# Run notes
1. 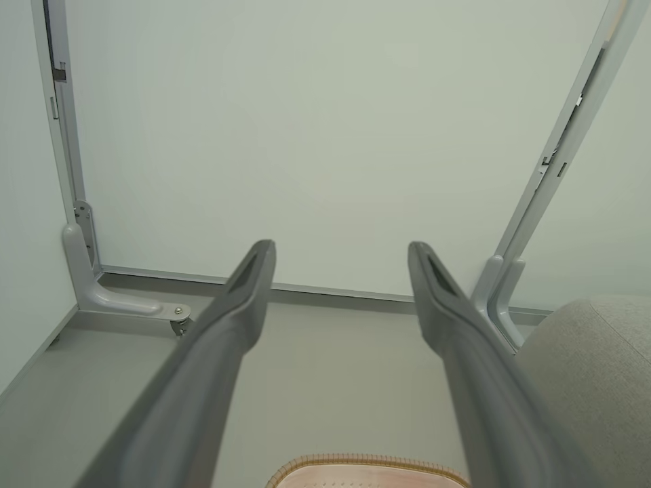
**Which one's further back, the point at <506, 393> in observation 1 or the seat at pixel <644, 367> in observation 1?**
The seat at pixel <644, 367> in observation 1 is further away.

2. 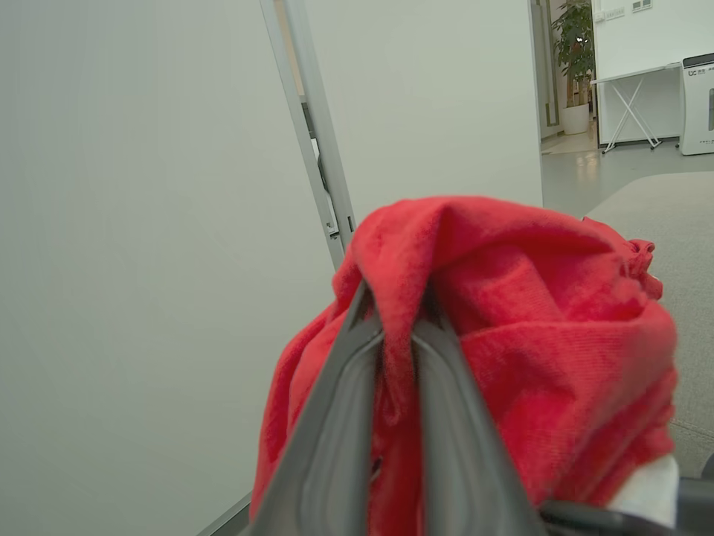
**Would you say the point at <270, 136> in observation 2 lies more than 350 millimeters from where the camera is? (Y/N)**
Y.

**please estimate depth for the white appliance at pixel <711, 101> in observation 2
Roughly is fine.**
2302 millimeters.

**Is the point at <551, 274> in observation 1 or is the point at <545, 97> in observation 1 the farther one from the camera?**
I'd go with the point at <551, 274> in observation 1.

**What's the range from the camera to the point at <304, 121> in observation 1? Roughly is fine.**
It's roughly 639 millimeters from the lens.

